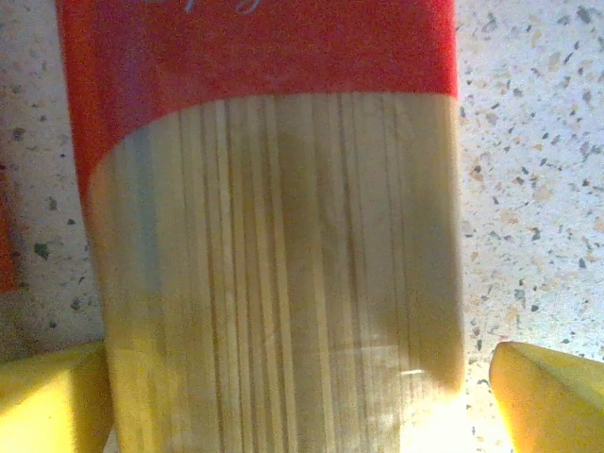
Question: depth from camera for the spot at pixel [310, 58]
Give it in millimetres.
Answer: The range from the camera to the spot at pixel [310, 58] is 66 mm.

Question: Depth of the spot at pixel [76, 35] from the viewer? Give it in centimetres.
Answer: From the lens, the spot at pixel [76, 35] is about 6.8 cm away.

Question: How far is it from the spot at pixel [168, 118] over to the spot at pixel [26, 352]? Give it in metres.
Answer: The distance of the spot at pixel [168, 118] from the spot at pixel [26, 352] is about 0.073 m.

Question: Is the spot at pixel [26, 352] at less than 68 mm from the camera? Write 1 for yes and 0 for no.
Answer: 0

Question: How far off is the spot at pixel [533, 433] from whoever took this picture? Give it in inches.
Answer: The depth of the spot at pixel [533, 433] is 3.0 in.

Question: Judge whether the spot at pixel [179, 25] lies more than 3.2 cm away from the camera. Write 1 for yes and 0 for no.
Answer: 1

